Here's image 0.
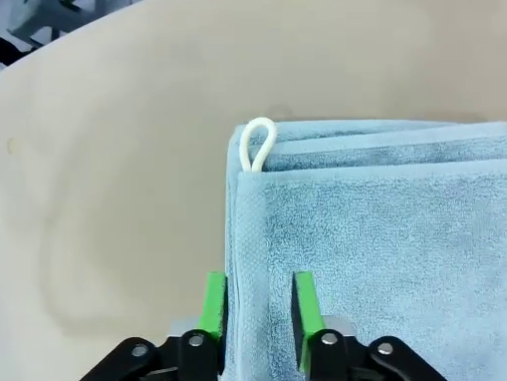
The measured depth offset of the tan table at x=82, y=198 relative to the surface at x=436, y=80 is four inches.
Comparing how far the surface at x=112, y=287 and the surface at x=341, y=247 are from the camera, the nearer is the surface at x=341, y=247.
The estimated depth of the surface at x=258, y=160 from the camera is eight inches.
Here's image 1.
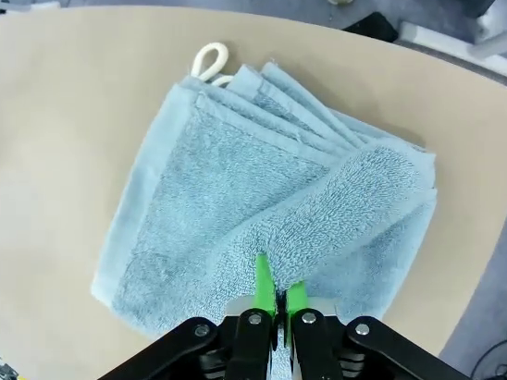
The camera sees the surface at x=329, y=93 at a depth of eight inches.
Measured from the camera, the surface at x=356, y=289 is eight inches away.
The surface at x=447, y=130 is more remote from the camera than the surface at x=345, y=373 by four inches.
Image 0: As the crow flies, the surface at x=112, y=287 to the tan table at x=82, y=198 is three inches.
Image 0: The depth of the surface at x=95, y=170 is eleven inches.
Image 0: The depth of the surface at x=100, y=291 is eleven inches.
